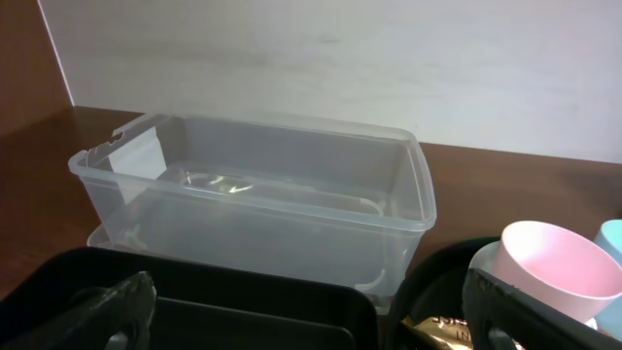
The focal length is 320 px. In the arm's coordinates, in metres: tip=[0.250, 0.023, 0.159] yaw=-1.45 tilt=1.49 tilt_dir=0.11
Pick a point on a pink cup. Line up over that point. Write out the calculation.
Pink cup: at (559, 267)
Spot straight below the gripper: below the picture
Gap right in the picture ≈ 0.218 m
Gap up in the picture ≈ 0.122 m
Picture right, in the arm's axes = (cos(yaw), sin(yaw)) = (cos(-1.45), sin(-1.45)) = (0.121, -0.993)
Picture up, in the arm's axes = (-sin(yaw), cos(yaw)) = (0.993, 0.121)
Move = gap right × picture right + gap up × picture up = 0.218 × (0.121, -0.993) + 0.122 × (0.993, 0.121) = (0.148, -0.202) m
Goal = tip + move = (0.250, 0.023) + (0.148, -0.202) = (0.398, -0.179) m
Distance to move = √(0.148² + (-0.202)²) = 0.250 m
Lined up to begin with (within 0.02 m)? 0.250 ≥ 0.02, so no
